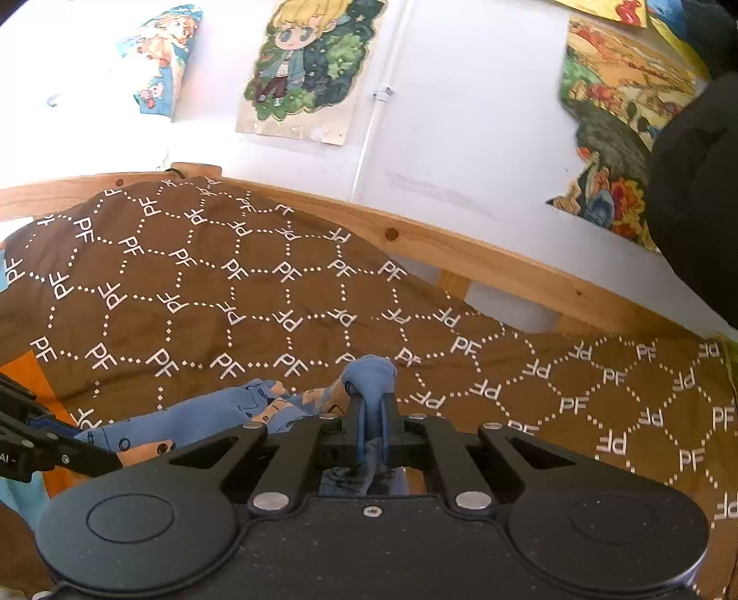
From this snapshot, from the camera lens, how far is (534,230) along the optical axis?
0.482 metres

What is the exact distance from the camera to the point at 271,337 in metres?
0.389

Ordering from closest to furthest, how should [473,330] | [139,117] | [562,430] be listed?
[562,430], [473,330], [139,117]

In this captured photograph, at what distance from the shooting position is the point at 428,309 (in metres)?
0.473

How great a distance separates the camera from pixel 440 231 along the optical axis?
1.544 ft

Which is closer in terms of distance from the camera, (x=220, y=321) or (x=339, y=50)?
(x=220, y=321)

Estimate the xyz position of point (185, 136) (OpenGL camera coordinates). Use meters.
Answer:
(-0.446, 0.427, -0.637)

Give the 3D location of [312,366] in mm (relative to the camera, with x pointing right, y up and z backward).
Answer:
(-69, -54, -373)

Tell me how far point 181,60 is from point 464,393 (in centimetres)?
86.8

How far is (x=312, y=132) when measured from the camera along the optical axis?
1.804 ft

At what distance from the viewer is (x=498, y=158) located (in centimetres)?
46.9

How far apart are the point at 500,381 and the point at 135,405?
0.392 metres

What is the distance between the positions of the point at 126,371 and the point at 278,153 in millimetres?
482

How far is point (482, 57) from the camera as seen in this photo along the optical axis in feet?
1.373

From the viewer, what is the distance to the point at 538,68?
394 millimetres

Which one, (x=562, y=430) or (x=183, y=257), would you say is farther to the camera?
(x=183, y=257)

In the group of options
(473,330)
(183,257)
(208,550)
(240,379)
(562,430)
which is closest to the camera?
(208,550)

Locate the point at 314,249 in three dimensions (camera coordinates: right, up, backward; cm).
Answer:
(-8.5, 9.7, -47.7)

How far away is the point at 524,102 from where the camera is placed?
424 mm

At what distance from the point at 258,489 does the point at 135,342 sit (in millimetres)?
324

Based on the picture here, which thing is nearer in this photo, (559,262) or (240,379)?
(240,379)

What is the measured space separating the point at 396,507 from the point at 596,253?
54.6 cm

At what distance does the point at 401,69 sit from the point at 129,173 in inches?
20.04
